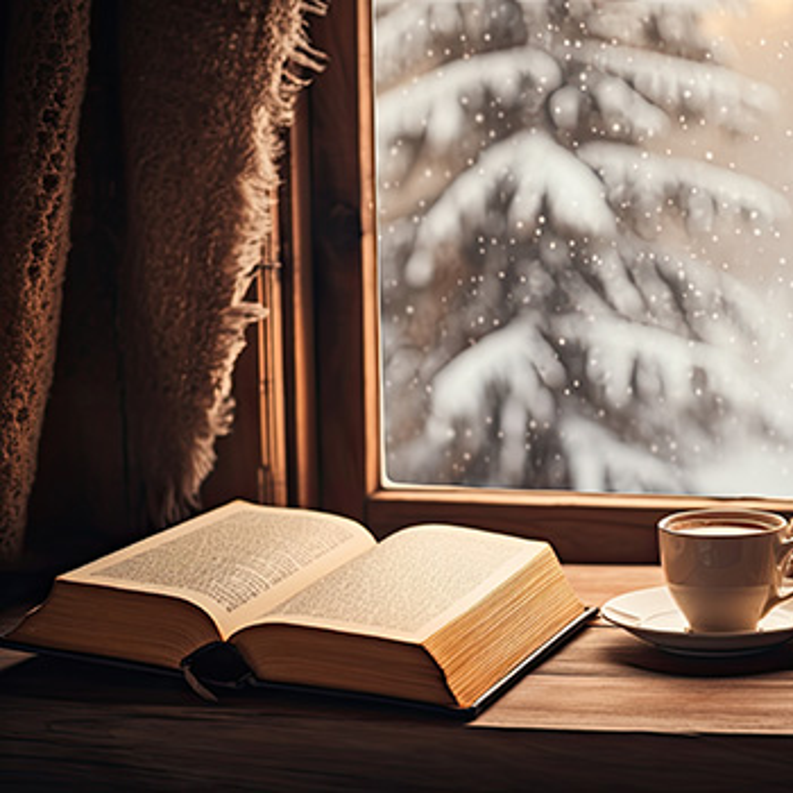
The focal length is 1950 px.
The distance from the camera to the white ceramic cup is 1.25 m.
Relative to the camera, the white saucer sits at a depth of 1.26 m.
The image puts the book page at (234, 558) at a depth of 1.32 m.
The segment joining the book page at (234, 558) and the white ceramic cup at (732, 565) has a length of 0.34 m.
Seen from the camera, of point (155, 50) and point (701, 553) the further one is point (155, 50).
